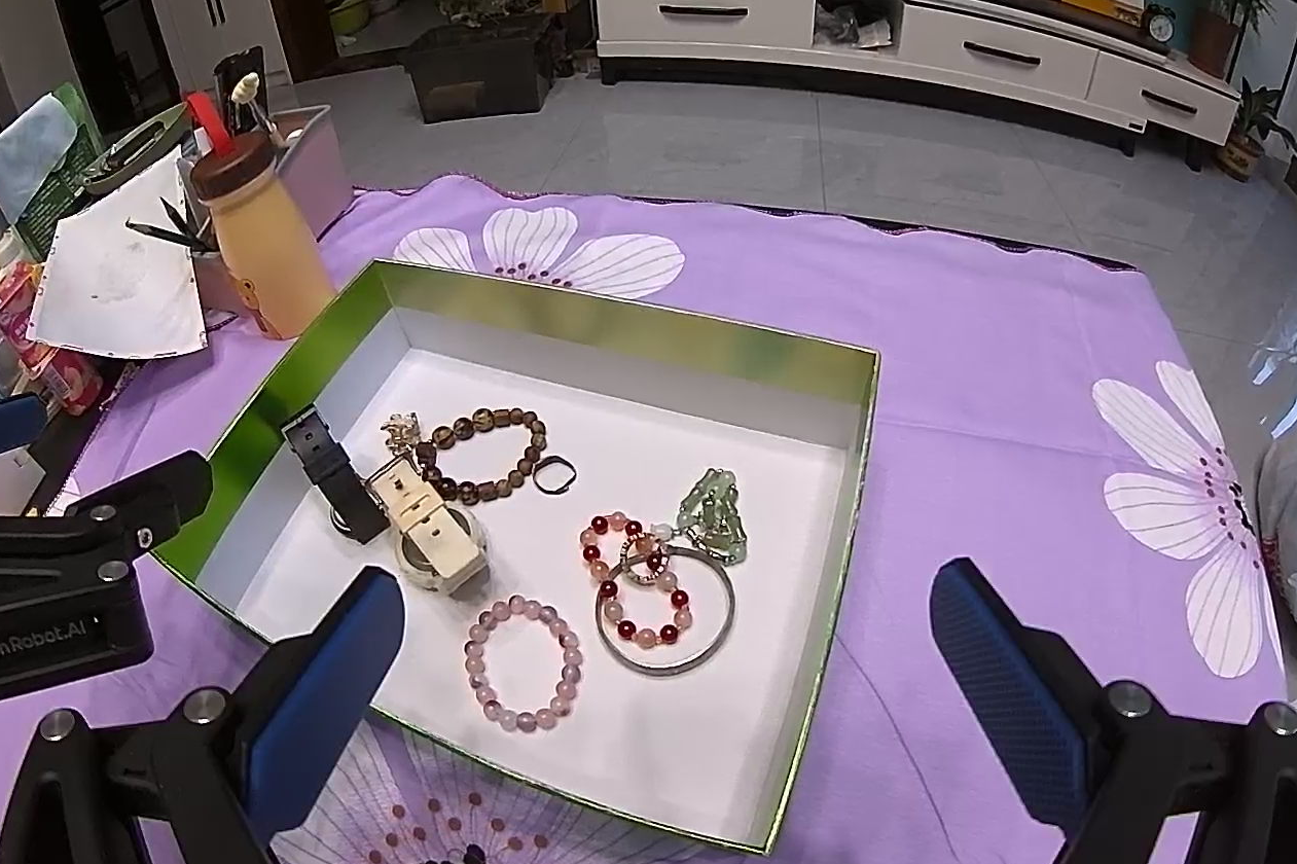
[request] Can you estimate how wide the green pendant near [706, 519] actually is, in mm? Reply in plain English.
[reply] From the image, the width of the green pendant near [706, 519] is estimated at 30 mm.
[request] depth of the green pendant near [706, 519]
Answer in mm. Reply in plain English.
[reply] The green pendant near [706, 519] has a depth from the camera of 287 mm.
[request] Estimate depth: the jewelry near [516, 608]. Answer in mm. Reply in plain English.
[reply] From the lens, the jewelry near [516, 608] is about 263 mm away.
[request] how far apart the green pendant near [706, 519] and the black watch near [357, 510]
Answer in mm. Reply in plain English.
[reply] The black watch near [357, 510] lies at a distance from the green pendant near [706, 519] of about 166 mm.
